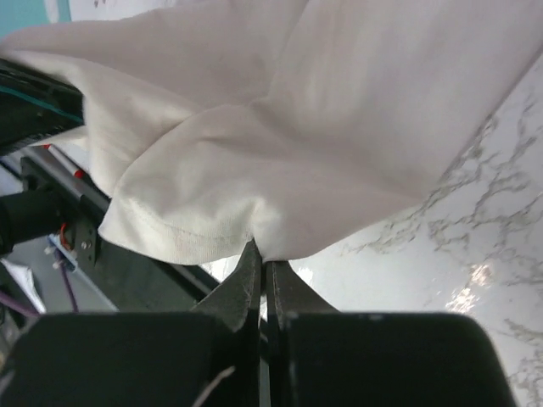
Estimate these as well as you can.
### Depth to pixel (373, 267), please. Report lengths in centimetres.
20.2 cm

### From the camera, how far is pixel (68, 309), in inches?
21.2 in

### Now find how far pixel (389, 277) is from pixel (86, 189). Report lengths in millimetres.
364 mm

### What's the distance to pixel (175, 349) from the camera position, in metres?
0.032 m

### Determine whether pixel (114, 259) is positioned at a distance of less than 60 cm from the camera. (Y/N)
Y

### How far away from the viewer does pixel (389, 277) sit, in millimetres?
198 mm

